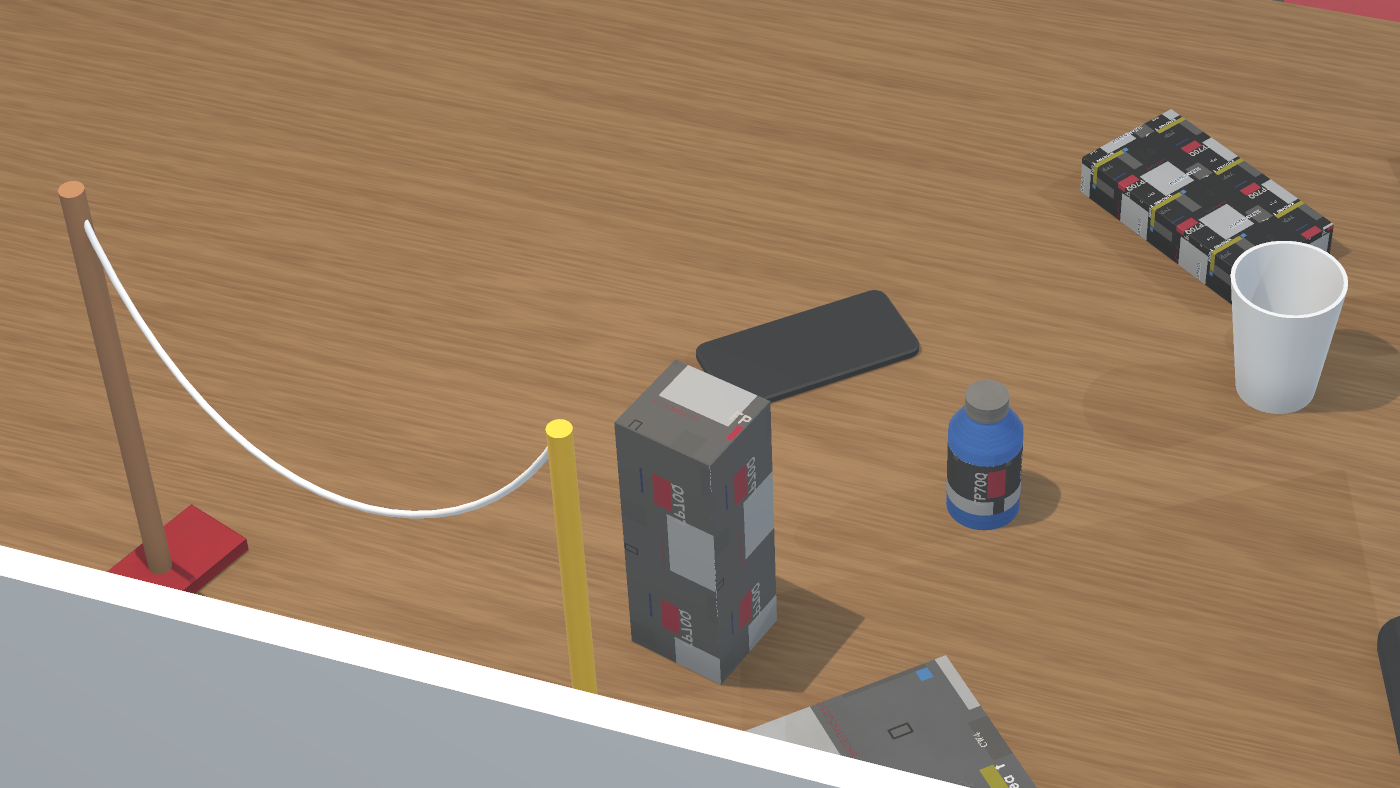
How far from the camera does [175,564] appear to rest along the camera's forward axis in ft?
6.914

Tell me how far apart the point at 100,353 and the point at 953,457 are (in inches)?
22.87

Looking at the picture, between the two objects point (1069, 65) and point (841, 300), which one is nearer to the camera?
point (841, 300)

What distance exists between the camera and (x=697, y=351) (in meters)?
2.253

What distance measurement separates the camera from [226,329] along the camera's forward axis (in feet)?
7.551

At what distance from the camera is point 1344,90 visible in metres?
2.457

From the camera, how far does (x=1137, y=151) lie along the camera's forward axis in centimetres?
235.5

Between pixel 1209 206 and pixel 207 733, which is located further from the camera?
pixel 1209 206

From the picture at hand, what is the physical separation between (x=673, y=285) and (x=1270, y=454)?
47.1cm

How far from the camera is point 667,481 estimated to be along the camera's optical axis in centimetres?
192.1

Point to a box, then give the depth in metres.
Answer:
[1195,198], 2.313 metres

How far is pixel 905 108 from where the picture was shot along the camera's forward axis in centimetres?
246.2

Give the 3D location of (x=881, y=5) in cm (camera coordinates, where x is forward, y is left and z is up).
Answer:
(256.2, -15.3, 32.8)

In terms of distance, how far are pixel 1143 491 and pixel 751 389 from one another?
0.968ft

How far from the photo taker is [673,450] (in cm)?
189.7

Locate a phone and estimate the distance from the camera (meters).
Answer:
(811,347), 2.251 meters

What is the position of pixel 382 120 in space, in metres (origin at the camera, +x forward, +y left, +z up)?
(2.476, 0.259, 0.223)

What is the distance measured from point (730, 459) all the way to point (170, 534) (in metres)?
0.453
